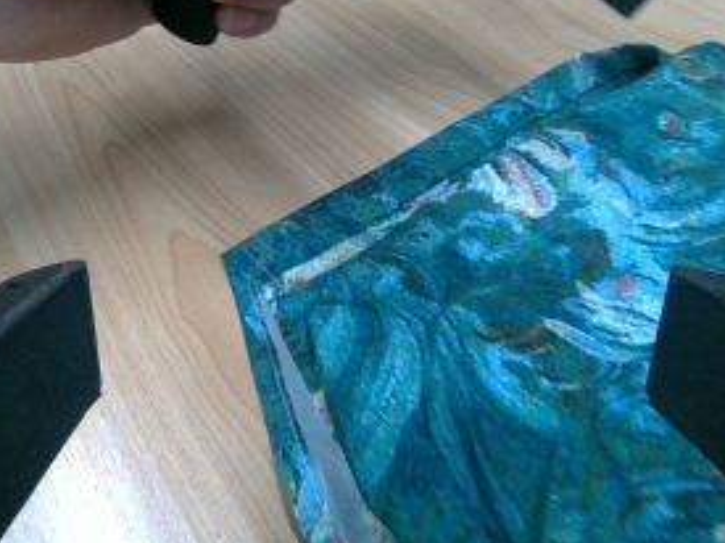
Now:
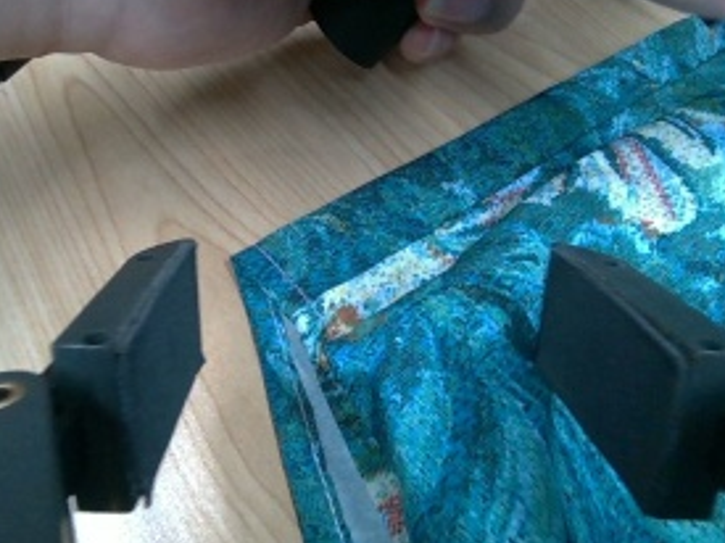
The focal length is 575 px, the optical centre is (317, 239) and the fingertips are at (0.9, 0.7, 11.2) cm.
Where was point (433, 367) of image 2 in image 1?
[345, 303]
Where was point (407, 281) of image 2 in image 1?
[343, 261]
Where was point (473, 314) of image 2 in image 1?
[376, 272]
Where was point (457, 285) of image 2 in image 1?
[368, 255]
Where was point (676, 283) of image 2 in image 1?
[540, 251]
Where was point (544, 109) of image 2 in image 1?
[450, 137]
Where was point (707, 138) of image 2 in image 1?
[565, 148]
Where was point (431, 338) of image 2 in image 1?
[346, 288]
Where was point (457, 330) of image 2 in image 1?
[364, 283]
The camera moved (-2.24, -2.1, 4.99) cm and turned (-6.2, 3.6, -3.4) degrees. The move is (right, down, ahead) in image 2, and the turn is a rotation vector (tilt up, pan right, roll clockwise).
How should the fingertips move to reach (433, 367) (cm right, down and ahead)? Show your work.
In image 1: (345, 303)
Lens distortion: small
Without the rotation = (345, 303) rotated by (6.2, -3.6, 3.4) degrees = (307, 241)
Disparity in x = 307 − 433 = -126 px
Pixels from centre = 307 − 317 = -10 px
Depth = (focal length × move right − pixels from centre × move ahead) ÷ disparity = (575 × (-2.24) − (-10) × 4.99) ÷ (-126) = (-1288 − (-49.9)) ÷ (-126) = -1238.1 ÷ (-126) = 9.8 cm
Right of the camera = (x − centre x) × depth ÷ focal length = (433 − 317) × 9.8 ÷ 575 = 2.0 cm
Down from the camera = (y − centre y) × depth ÷ focal length = (367 − 239) × 9.8 ÷ 575 = 2.2 cm
Offset = (right, down, depth) − fingertips = (2.0, 2.2, 9.8) − (0.9, 0.7, 11.2) = (1.1, 1.5, -1.4) cm
Is that point where the fingertips would close? maybe
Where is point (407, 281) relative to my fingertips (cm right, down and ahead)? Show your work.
In image 1: (343, 261)
Lens distortion: small
Without the rotation = (343, 261) rotated by (6.2, -3.6, 3.4) degrees = (307, 199)
Disparity in x = 307 − 407 = -100 px
Pixels from centre = 307 − 317 = -10 px
Depth = (focal length × move right − pixels from centre × move ahead) ÷ disparity = (575 × (-2.24) − (-10) × 4.99) ÷ (-100) = (-1288 − (-49.9)) ÷ (-100) = -1238.1 ÷ (-100) = 12.4 cm
Right of the camera = (x − centre x) × depth ÷ focal length = (407 − 317) × 12.4 ÷ 575 = 1.9 cm
Down from the camera = (y − centre y) × depth ÷ focal length = (281 − 239) × 12.4 ÷ 575 = 0.9 cm
Offset = (right, down, depth) − fingertips = (1.9, 0.9, 12.4) − (0.9, 0.7, 11.2) = (1.0, 0.2, 1.2) cm
Is that point where the fingertips would close? maybe
